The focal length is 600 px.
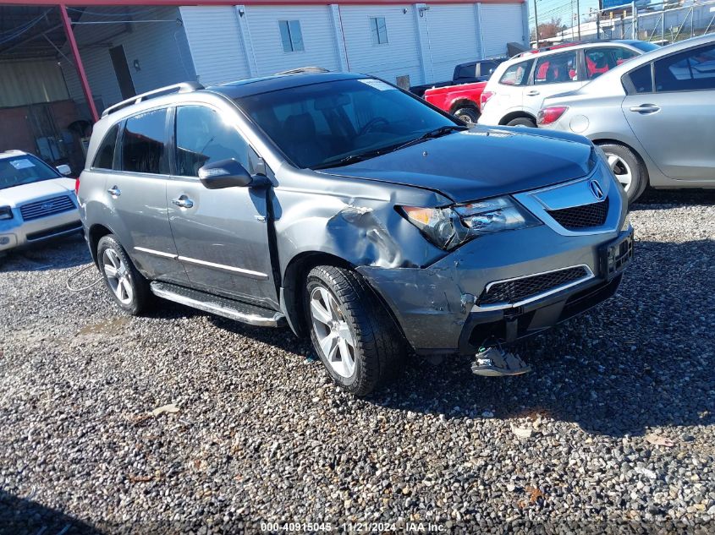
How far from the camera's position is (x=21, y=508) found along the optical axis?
3.05 m

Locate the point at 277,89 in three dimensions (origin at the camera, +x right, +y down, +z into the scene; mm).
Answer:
(-565, -1254, 4223)

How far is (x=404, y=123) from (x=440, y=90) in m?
10.1

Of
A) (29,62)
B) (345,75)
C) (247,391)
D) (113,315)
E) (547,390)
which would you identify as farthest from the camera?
(29,62)

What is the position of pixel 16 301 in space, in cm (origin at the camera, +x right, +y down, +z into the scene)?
(-393, 39, 693)

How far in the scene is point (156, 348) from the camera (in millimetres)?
4762

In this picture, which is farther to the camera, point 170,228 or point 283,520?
point 170,228

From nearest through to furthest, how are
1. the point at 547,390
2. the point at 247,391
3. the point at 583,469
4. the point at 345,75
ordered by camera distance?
the point at 583,469 → the point at 547,390 → the point at 247,391 → the point at 345,75

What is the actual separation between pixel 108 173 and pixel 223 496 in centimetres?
340

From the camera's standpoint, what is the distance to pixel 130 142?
4996 mm

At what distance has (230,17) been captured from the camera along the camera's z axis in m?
20.9

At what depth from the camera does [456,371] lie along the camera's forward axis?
3.62m

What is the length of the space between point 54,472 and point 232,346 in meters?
1.51

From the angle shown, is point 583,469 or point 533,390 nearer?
point 583,469

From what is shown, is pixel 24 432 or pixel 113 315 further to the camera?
pixel 113 315

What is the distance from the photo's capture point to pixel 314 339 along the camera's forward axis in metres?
3.64

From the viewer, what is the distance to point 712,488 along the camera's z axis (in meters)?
2.38

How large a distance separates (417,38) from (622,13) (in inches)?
695

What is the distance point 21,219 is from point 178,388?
20.7 feet

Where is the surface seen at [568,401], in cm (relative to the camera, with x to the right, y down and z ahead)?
(109, 69, 312)

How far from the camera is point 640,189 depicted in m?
6.07

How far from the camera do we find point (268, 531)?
8.53 feet

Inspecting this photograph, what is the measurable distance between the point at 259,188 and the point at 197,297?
1.30m
